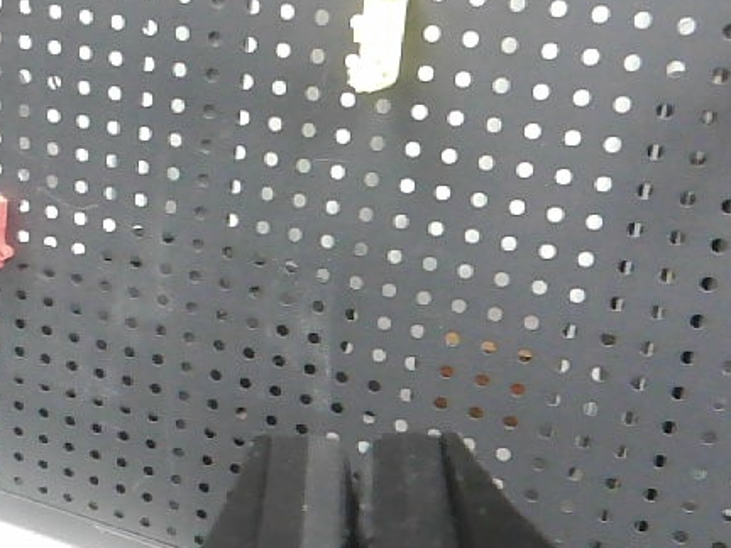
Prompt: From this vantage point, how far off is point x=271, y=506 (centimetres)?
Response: About 9.3 cm from the camera.

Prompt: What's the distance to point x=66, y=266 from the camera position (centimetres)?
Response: Point x=66, y=266 sits about 42.2 cm away.

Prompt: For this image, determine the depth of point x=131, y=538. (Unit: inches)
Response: 18.0 in.

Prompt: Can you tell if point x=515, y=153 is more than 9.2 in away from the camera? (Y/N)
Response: Y.

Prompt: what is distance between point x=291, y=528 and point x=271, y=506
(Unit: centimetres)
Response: approx 0.5 cm

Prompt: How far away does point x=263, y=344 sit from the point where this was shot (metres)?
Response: I'd estimate 0.404 m.

